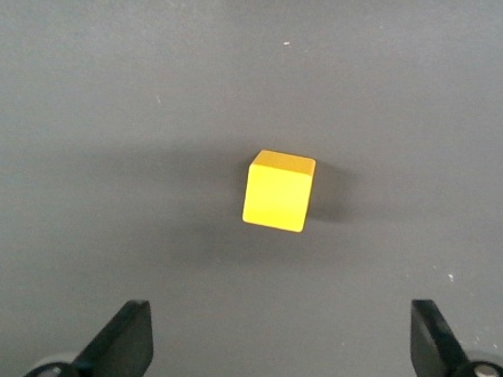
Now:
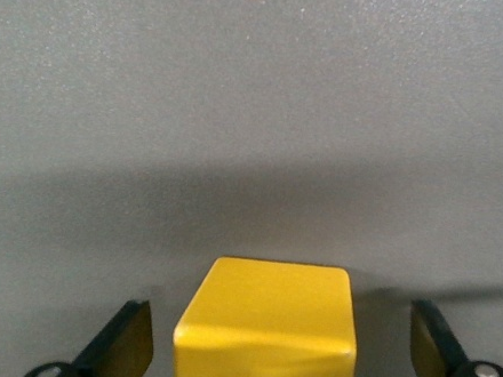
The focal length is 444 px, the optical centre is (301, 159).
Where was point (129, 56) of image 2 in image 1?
[230, 62]
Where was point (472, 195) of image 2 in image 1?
[365, 133]
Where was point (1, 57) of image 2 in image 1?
[177, 58]
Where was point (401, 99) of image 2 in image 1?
[339, 90]
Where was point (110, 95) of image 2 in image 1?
[220, 77]
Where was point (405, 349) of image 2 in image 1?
[333, 196]
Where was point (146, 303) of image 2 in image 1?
on the gripper
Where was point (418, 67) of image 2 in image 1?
[347, 78]
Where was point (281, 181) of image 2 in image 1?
[288, 119]
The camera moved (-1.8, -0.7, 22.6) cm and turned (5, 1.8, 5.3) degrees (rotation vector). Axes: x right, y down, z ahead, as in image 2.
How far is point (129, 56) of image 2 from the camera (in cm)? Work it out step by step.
Same point in image 1: (230, 62)
Lens distortion: small
With the camera's turn undone = (230, 62) rotated by (-5, -1.8, -5.3) degrees = (210, 109)
Shift in x = 210 - 129 = 81 px
Pixels from centre = 210 - 301 = -91 px
Depth = (focal length · move right - pixels from centre · move ahead) / shift = (444 · (-1.8) - (-91) · 22.6) / 81 = (-799.2 - (-2056.6)) / 81 = 1257.4 / 81 = 15.5 cm
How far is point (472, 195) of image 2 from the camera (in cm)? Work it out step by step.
Same point in image 1: (365, 133)
Lens distortion: small
With the camera's turn undone = (365, 133) rotated by (-5, -1.8, -5.3) degrees = (350, 167)
Shift in x = 350 - 472 = -122 px
Pixels from centre = 350 - 301 = 49 px
Depth = (focal length · move right - pixels from centre · move ahead) / shift = (444 · (-1.8) - 49 · 22.6) / (-122) = (-799.2 - 1107.4) / (-122) = -1906.6 / (-122) = 15.6 cm
